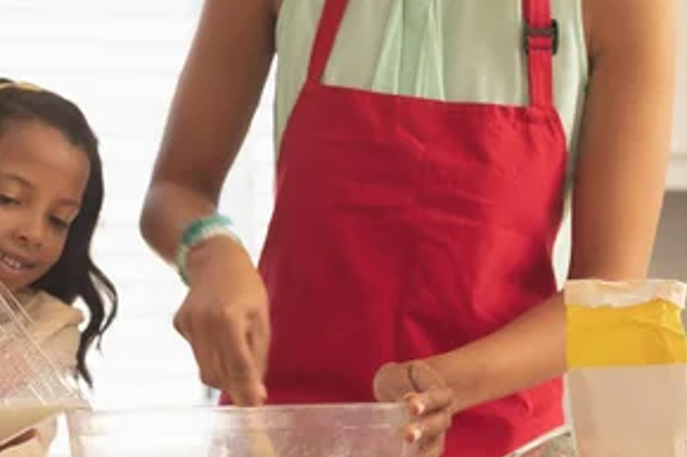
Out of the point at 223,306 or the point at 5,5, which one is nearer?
the point at 223,306

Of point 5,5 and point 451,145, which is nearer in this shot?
point 451,145

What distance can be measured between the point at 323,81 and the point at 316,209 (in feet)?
0.37

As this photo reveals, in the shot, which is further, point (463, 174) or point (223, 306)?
point (463, 174)

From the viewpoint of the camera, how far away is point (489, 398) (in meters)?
1.38

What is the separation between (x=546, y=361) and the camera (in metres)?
1.43

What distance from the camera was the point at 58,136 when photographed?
1936mm

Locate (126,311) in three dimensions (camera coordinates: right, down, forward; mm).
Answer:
(-383, 146, 3221)

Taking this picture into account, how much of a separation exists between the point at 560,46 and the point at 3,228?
61cm

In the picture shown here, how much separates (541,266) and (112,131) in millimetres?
1745

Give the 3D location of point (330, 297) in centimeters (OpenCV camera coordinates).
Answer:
(-1, 6, 157)

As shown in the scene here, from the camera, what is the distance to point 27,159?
6.18 feet

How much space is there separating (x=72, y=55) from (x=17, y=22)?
112mm

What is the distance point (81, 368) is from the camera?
2.01 meters

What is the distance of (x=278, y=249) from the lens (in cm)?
162

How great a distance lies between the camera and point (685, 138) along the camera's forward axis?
121 inches

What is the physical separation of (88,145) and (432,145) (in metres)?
0.54

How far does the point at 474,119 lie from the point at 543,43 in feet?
0.29

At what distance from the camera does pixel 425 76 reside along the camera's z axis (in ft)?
5.19

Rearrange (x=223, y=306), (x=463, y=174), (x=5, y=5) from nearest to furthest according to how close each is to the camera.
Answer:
(x=223, y=306) < (x=463, y=174) < (x=5, y=5)

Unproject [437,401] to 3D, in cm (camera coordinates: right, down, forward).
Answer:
(6, 11, 115)

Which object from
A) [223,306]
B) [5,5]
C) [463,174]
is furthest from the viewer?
[5,5]

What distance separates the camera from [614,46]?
5.13 ft
